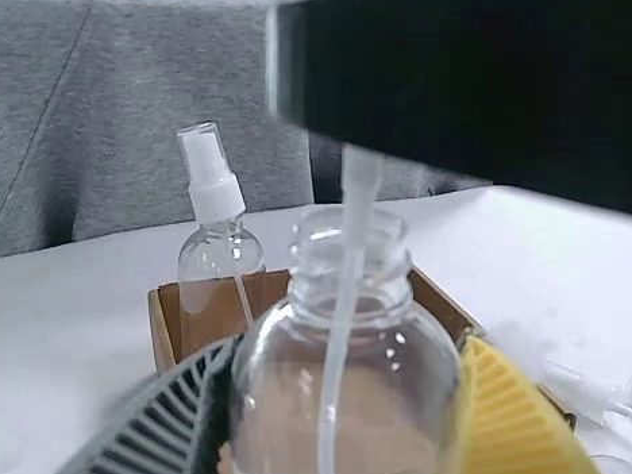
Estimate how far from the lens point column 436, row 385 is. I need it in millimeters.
104 mm
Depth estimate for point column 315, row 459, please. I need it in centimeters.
10.1 cm
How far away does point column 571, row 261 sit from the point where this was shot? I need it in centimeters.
44.2 cm
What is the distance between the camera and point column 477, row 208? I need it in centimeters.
53.2 cm
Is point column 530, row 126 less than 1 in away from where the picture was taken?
no
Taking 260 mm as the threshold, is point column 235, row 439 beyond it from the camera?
no
